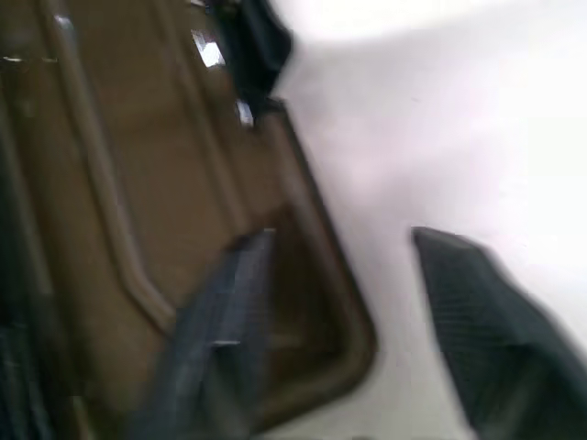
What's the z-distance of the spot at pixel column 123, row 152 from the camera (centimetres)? approximately 10.6 cm
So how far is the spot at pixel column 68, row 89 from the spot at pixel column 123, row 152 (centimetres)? approximately 2.9 cm
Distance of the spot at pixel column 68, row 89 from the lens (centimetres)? approximately 11.0 cm
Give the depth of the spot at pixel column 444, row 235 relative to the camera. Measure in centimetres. approximately 9.2 cm
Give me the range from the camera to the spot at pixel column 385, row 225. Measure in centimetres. approximately 11.0 cm
